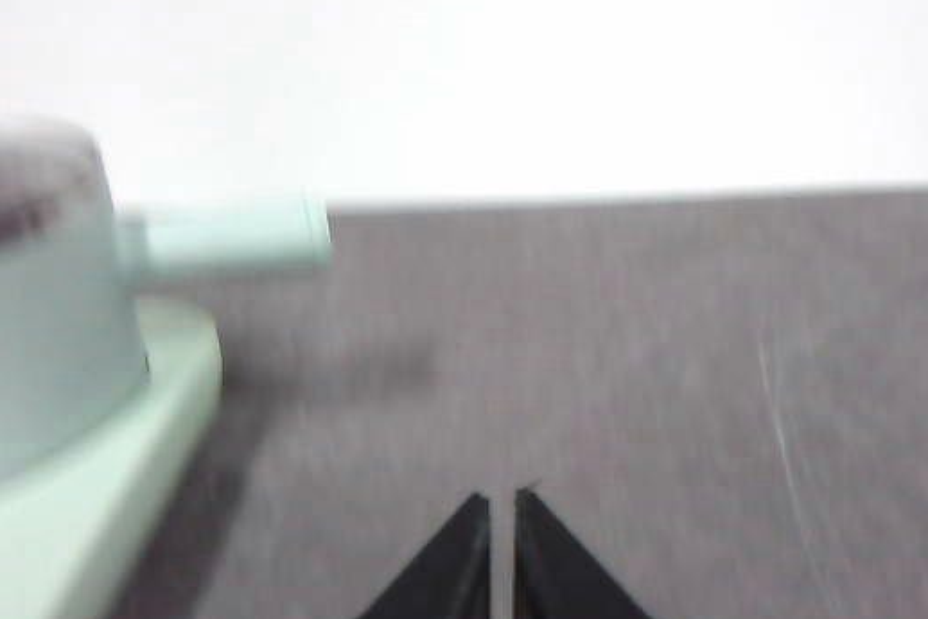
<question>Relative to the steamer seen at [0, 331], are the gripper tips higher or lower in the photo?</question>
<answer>In the photo, the gripper tips appear lower than the steamer seen at [0, 331].</answer>
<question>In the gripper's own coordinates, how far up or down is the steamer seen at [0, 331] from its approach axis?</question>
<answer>Go 0.027 metres down.</answer>
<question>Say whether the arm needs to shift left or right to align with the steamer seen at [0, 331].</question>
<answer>Left, that's it.</answer>
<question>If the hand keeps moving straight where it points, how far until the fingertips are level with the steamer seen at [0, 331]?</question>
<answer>About 0.147 metres.</answer>
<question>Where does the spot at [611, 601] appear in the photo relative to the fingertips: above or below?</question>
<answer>In the photo, the spot at [611, 601] is below the fingertips.</answer>
